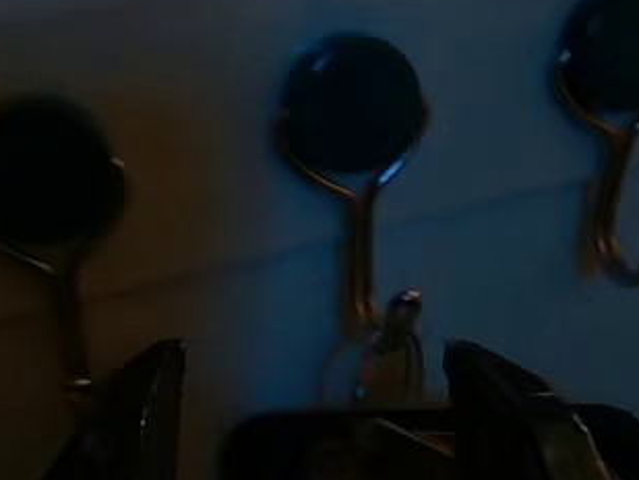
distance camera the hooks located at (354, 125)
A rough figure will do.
It's roughly 0.13 meters from the lens.
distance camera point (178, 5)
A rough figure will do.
It's roughly 0.11 meters from the lens.
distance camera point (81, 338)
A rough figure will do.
It's roughly 0.12 meters from the lens.
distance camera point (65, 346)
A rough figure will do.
It's roughly 0.12 meters from the lens.
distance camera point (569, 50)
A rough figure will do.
It's roughly 0.13 meters from the lens.
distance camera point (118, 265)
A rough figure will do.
It's roughly 0.12 meters from the lens.
